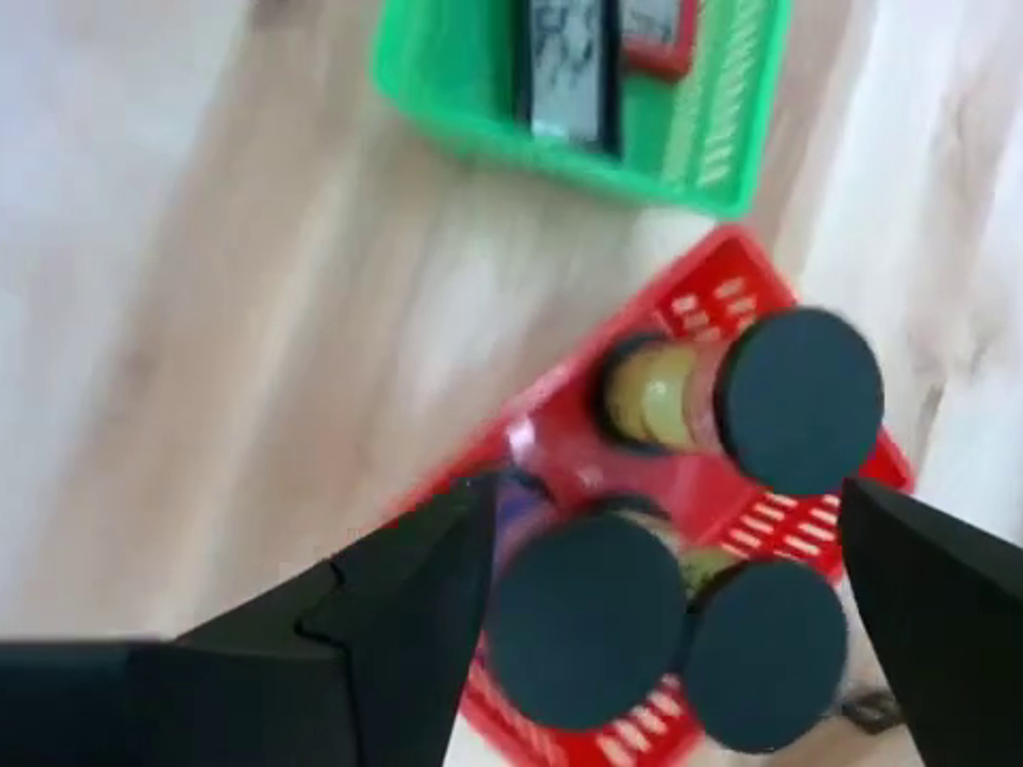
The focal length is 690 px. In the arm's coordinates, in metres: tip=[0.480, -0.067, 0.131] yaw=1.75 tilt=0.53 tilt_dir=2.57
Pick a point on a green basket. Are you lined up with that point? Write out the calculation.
Green basket: pixel (695, 124)
Going straight down, the gripper lands at: (482, 448)
Offset right in the picture ≈ 0.068 m
Offset up in the picture ≈ 0.114 m
Picture right, in the arm's axes = (cos(yaw), sin(yaw)) = (cos(1.75), sin(1.75)) = (-0.178, 0.984)
Picture up, in the arm's axes = (-sin(yaw), cos(yaw)) = (-0.984, -0.178)
Move = offset right * picture right + offset up * picture up = 0.068 * (-0.178, 0.984) + 0.114 * (-0.984, -0.178) = (-0.124, 0.047) m
Target = tip + move = (0.480, -0.067) + (-0.124, 0.047) = (0.356, -0.020) m
Length of the move = sqrt((-0.124)^2 + 0.047^2) = 0.133 m
Lined up (within 0.02 m)? 0.133 >= 0.02, so no
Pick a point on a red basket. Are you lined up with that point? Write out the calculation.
Red basket: pixel (719, 288)
Going straight down, the gripper lands at: (482, 448)
Offset right in the picture ≈ 0.070 m
Offset up in the picture ≈ 0.053 m
Picture right, in the arm's axes = (cos(yaw), sin(yaw)) = (cos(1.75), sin(1.75)) = (-0.178, 0.984)
Picture up, in the arm's axes = (-sin(yaw), cos(yaw)) = (-0.984, -0.178)
Move = offset right * picture right + offset up * picture up = 0.070 * (-0.178, 0.984) + 0.053 * (-0.984, -0.178) = (-0.065, 0.059) m
Target = tip + move = (0.480, -0.067) + (-0.065, 0.059) = (0.415, -0.008) m
Length of the move = sqrt((-0.065)^2 + 0.059^2) = 0.088 m
Lined up (within 0.02 m)? 0.088 >= 0.02, so no
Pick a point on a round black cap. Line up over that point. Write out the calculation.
Round black cap: pixel (587, 599)
Going straight down, the gripper lands at: (482, 448)
Offset right in the picture ≈ 0.000 m
Offset up in the picture ≈ -0.025 m
Picture right, in the arm's axes = (cos(yaw), sin(yaw)) = (cos(1.75), sin(1.75)) = (-0.178, 0.984)
Picture up, in the arm's axes = (-sin(yaw), cos(yaw)) = (-0.984, -0.178)
Move = offset right * picture right + offset up * picture up = 0.000 * (-0.178, 0.984) + (-0.025) * (-0.984, -0.178) = (0.025, 0.004) m
Target = tip + move = (0.480, -0.067) + (0.025, 0.004) = (0.505, -0.063) m
Length of the move = sqrt(0.025^2 + 0.004^2) = 0.025 m
Lined up before the move (within 0.02 m)? 0.025 >= 0.02, so no
